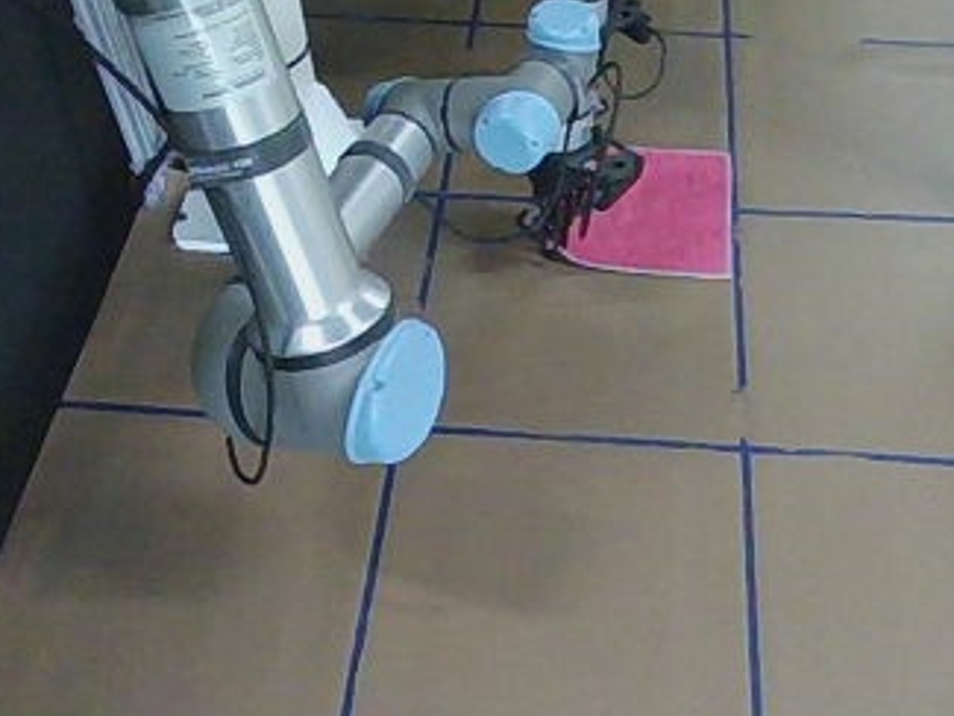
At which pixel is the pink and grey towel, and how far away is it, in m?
(673, 215), 1.448 m
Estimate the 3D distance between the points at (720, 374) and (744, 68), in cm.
60.9
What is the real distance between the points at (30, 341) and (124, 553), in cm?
41.7
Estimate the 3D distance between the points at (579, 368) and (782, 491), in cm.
28.6
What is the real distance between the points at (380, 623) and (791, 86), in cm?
104.7
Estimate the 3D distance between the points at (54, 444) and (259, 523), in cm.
27.0
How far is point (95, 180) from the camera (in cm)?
153.0
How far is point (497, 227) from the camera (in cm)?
144.0
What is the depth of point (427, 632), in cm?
110.3
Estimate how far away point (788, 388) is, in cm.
128.8
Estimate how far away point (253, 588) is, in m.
1.131
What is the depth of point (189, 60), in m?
0.676
